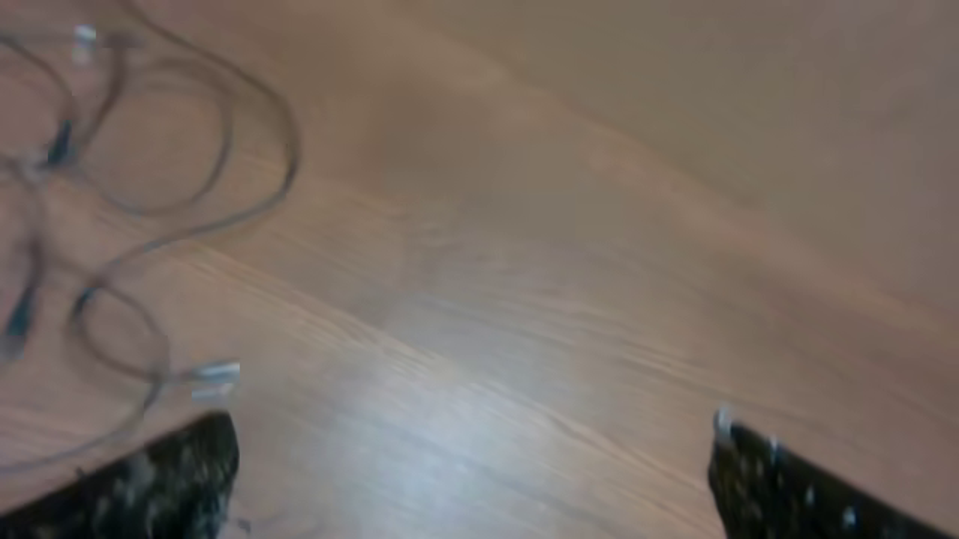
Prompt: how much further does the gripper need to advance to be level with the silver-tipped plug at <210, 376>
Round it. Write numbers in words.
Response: ten inches

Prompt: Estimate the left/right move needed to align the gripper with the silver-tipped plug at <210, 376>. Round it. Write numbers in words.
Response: nine inches to the left

